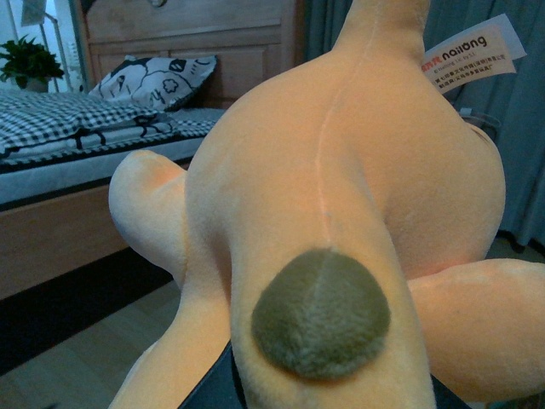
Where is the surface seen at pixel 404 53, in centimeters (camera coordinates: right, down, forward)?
(5.0, -5.9, 12.7)

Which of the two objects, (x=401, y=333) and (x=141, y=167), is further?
(x=141, y=167)

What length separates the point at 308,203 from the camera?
0.234 feet

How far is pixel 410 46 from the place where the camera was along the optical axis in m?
0.13

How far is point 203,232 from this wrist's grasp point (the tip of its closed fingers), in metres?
0.03

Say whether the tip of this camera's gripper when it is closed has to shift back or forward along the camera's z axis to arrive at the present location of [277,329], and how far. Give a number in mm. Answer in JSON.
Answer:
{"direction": "back", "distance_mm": 39}

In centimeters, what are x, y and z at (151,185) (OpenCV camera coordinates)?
(-5.1, -1.0, 14.1)

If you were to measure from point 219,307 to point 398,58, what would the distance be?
108 mm

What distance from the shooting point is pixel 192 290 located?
107 millimetres

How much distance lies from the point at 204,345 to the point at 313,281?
5.1 cm

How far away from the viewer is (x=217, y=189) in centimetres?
9.7

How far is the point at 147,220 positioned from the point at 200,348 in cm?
5.4

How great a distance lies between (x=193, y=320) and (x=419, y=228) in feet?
0.24

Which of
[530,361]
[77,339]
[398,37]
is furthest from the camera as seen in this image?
[77,339]

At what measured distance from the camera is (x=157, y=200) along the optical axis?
0.13 m

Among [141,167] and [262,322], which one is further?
[141,167]

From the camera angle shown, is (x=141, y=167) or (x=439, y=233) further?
(x=141, y=167)

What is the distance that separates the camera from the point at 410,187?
0.10 metres

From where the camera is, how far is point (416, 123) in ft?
0.35

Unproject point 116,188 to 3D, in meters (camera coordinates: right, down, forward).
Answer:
(-0.067, -0.008, 0.145)

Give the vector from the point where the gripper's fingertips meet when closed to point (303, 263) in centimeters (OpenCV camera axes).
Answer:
(-0.2, -1.1, -3.3)

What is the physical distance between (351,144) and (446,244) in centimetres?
4.6

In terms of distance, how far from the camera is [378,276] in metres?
0.07

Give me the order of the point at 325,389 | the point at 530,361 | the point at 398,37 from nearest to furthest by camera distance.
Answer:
the point at 325,389
the point at 530,361
the point at 398,37

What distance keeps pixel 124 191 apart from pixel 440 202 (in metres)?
0.12

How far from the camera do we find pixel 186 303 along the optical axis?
0.11 m

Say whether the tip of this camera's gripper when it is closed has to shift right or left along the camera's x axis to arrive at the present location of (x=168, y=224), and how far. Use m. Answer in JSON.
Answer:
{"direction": "left", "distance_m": 0.045}
